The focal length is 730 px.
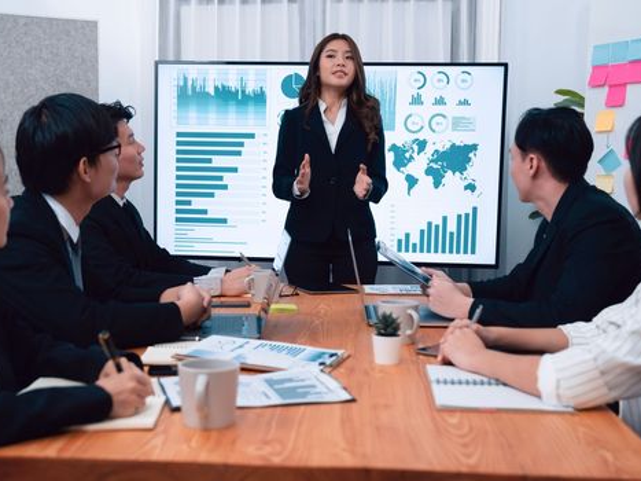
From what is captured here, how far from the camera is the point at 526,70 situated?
13.0 ft

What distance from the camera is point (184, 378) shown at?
1.04 m

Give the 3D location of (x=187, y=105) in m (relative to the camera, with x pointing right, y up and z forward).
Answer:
(-0.69, 0.70, 3.79)

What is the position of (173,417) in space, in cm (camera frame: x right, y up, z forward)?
(-22, -26, 109)

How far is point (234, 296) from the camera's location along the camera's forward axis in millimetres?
2189

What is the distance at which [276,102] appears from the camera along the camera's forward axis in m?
3.77

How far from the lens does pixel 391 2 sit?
12.7ft

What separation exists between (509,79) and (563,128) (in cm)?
224

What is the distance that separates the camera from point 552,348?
5.09 feet

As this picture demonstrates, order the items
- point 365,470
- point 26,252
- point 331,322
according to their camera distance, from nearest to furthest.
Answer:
1. point 365,470
2. point 26,252
3. point 331,322

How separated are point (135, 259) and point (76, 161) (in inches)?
32.5

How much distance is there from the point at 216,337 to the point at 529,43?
3014 millimetres

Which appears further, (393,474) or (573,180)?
(573,180)

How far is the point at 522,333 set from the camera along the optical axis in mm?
1555

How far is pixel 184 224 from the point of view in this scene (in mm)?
3868

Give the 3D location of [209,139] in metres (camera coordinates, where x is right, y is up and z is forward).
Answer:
(-0.58, 0.53, 3.80)

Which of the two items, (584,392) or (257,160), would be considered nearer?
(584,392)

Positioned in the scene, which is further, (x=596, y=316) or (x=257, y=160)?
(x=257, y=160)

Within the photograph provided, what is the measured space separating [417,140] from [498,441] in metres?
2.84

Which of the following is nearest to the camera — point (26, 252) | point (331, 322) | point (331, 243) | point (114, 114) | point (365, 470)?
point (365, 470)

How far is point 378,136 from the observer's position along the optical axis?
297 centimetres

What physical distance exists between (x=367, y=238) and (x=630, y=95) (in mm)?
1113

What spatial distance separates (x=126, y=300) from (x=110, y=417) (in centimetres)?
94
